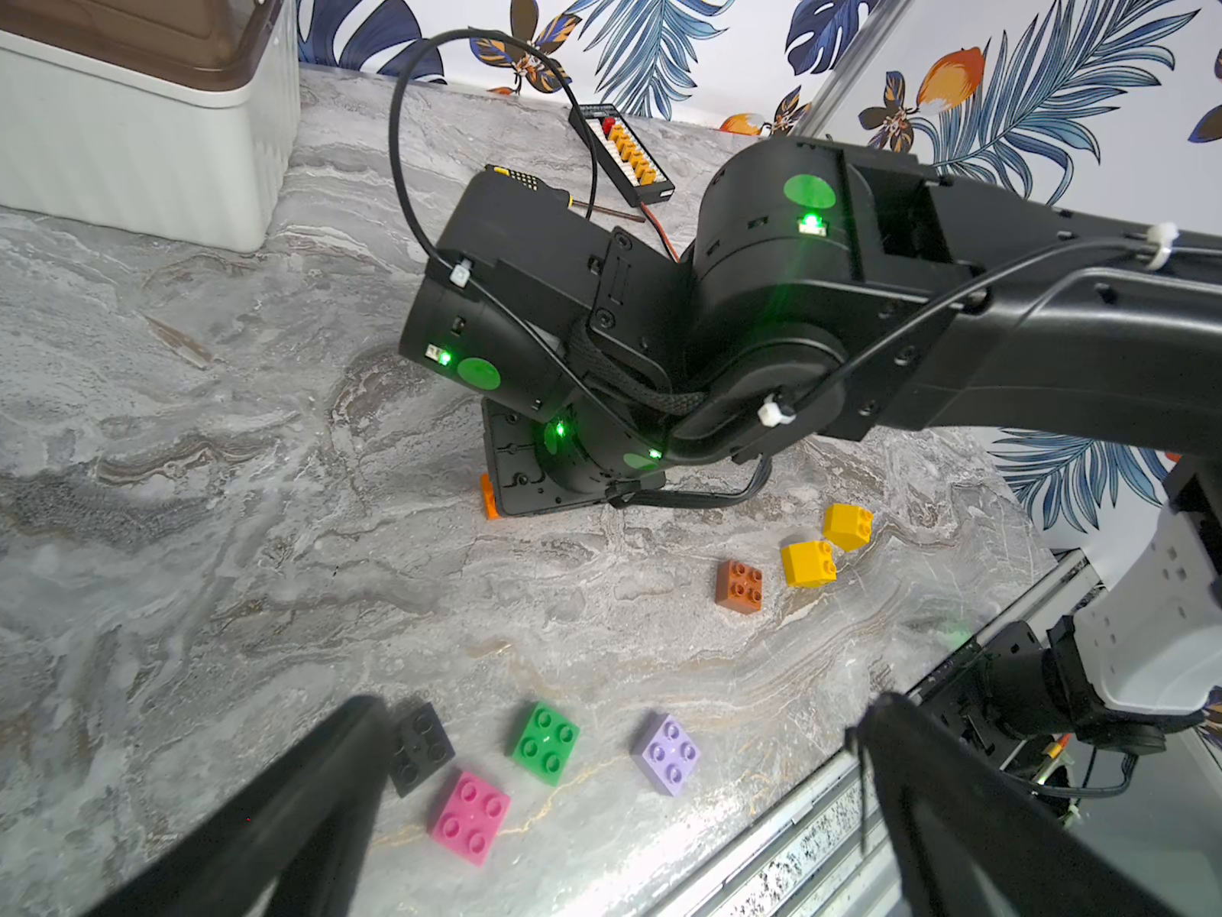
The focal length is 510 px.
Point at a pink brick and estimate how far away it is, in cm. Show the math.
Pixel: (470, 816)
Endpoints: (443, 805), (499, 831)
Apparent size = √((499 − 443)² + (831 − 805)²) = 62 px
True size ≈ 3.4 cm
Depth = focal length × true size / apparent size = 510 × 3.4 / 62 = 28.0 cm
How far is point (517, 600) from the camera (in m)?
0.357
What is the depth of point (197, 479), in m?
0.311
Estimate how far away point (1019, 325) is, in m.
0.145
